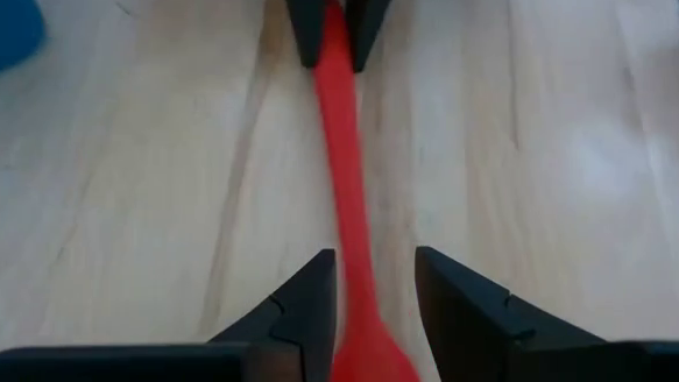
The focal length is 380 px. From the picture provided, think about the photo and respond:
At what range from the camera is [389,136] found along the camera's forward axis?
0.507 feet

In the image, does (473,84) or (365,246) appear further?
(473,84)

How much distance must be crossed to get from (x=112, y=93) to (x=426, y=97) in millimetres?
126

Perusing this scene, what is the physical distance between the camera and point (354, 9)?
0.502 feet

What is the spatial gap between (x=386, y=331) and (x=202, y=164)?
0.286ft

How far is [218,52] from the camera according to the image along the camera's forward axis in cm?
15.4

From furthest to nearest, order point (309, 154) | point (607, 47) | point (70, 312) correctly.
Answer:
1. point (607, 47)
2. point (309, 154)
3. point (70, 312)

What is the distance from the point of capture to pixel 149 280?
0.121 m

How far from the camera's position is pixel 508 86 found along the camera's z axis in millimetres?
175

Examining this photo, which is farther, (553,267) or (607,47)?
(607,47)

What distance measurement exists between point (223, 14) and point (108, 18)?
4.5 centimetres

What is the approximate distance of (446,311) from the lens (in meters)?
0.083

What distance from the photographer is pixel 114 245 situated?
122mm

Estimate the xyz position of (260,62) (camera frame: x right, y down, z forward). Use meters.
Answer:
(-0.033, -0.053, 0.156)

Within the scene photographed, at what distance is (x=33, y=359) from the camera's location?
0.035 m

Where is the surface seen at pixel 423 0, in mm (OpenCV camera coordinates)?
(41, -93, 185)

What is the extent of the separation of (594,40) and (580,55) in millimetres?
16

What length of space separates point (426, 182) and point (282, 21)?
9.4 cm

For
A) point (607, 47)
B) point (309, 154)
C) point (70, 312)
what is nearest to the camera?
point (70, 312)

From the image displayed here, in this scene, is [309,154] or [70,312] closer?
[70,312]

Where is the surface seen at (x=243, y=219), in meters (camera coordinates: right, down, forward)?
(-0.034, 0.010, 0.133)

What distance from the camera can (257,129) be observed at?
14.6 cm

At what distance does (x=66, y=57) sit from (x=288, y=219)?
0.105 m
